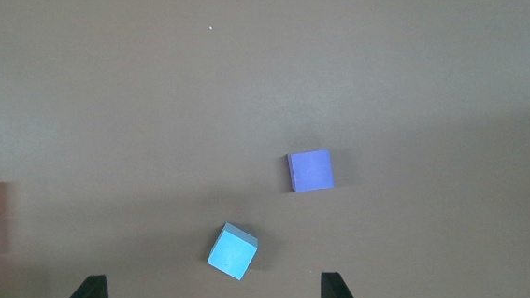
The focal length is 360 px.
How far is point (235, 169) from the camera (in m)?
0.624
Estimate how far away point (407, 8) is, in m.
0.611
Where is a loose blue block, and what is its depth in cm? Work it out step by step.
Pixel: (233, 251)
Opposite edges: (222, 272), (244, 231)
Span in the image = sqrt((244 - 222)^2 + (272 - 231)^2) = 47 px
Real span: about 7.2 cm
Distance = focal length * real span / span in the image = 360 * 7.2 / 47 = 55.1 cm
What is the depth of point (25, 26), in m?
0.632
